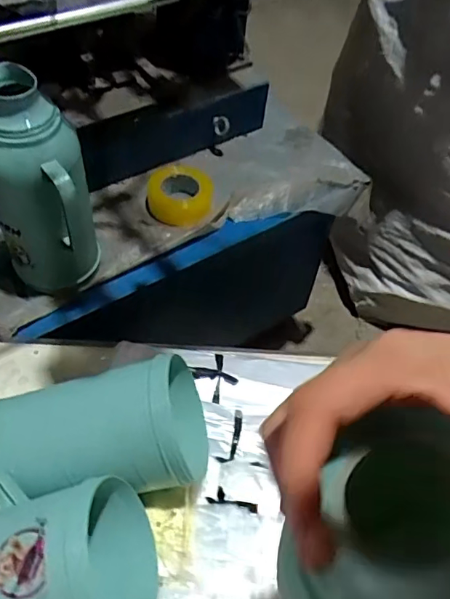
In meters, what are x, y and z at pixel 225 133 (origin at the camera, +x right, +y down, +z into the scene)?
(0.000, -0.370, 1.217)

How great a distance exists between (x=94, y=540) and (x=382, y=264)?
1.293 meters

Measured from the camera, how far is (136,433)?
59.8cm

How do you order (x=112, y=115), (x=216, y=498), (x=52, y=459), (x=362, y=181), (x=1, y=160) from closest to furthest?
1. (x=52, y=459)
2. (x=216, y=498)
3. (x=1, y=160)
4. (x=112, y=115)
5. (x=362, y=181)

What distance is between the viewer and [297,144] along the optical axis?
1.209 metres

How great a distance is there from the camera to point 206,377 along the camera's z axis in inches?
31.54

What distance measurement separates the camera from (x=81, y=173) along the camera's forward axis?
84.5 centimetres

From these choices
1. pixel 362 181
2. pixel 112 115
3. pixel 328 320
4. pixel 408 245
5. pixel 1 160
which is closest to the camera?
pixel 1 160

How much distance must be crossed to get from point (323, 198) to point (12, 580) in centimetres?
94.9

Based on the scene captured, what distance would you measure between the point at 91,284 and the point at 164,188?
271 mm

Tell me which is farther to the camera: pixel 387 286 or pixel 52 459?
pixel 387 286

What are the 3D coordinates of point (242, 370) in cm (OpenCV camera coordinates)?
(2.7, 11.3, 82.4)

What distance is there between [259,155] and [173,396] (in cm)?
81.2

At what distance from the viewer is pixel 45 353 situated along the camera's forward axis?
2.815 ft

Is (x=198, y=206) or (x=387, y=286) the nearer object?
(x=198, y=206)

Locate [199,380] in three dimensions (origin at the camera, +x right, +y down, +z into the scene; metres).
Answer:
(-0.039, 0.126, 0.800)

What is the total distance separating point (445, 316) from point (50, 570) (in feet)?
4.448

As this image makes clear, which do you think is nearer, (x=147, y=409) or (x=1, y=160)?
(x=147, y=409)

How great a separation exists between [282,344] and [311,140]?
0.652m

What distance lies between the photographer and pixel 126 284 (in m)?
0.977

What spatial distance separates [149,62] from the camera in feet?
3.884

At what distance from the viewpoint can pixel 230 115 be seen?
3.896ft

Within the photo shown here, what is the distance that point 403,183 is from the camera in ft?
4.694
